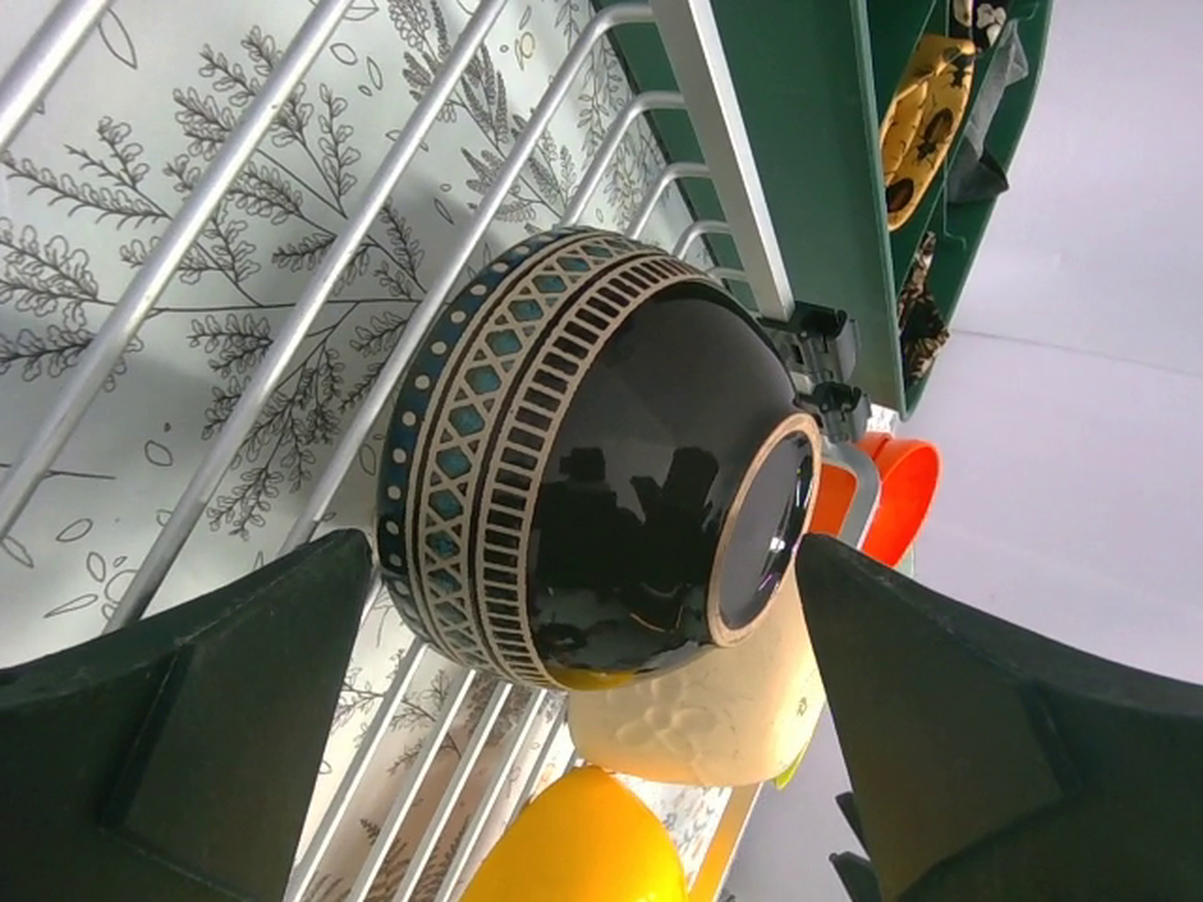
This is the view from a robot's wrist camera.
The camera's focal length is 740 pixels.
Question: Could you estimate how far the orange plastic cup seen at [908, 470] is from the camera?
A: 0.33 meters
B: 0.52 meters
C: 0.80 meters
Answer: B: 0.52 meters

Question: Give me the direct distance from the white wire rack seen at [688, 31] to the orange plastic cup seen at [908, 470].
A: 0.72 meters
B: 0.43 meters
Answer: B: 0.43 meters

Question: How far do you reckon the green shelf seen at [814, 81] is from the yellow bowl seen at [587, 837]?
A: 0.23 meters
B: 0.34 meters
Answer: A: 0.23 meters

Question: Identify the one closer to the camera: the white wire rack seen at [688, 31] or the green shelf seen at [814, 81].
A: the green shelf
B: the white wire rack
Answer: B: the white wire rack

